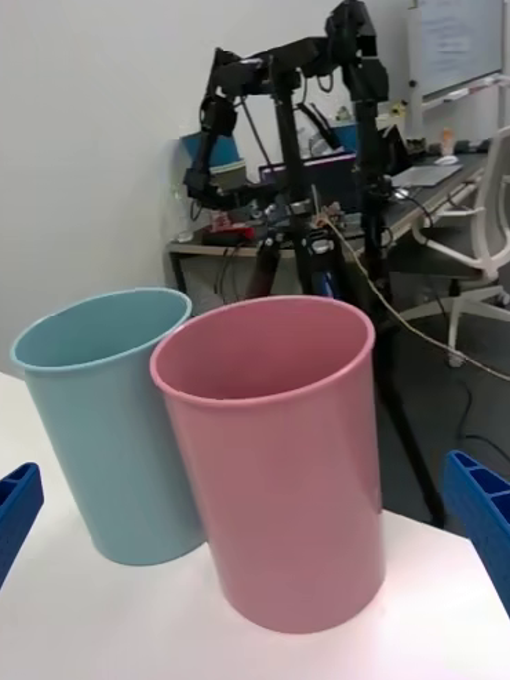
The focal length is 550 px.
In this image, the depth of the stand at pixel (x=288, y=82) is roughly 0.9 meters.
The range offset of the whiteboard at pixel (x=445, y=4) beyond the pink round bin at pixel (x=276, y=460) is 2.8 meters.
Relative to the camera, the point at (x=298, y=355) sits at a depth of 0.5 meters.
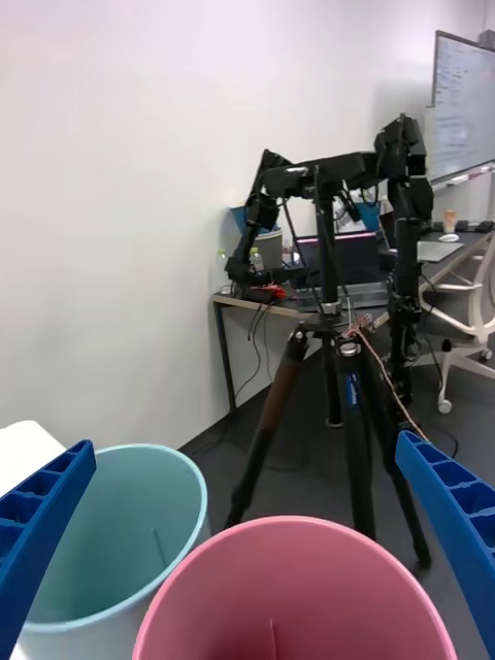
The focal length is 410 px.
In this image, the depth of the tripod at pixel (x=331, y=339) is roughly 0.7 meters.
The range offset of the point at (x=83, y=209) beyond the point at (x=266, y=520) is 1.1 meters.
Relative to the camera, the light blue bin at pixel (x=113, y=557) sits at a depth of 0.4 meters.
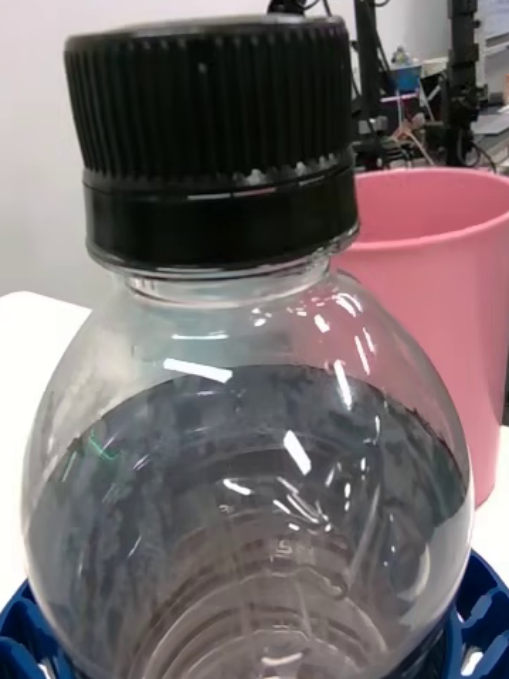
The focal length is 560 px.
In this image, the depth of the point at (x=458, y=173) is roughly 0.4 meters.
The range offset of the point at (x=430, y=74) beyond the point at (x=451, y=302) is 2.2 meters.
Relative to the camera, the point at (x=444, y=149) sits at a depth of 0.8 meters.
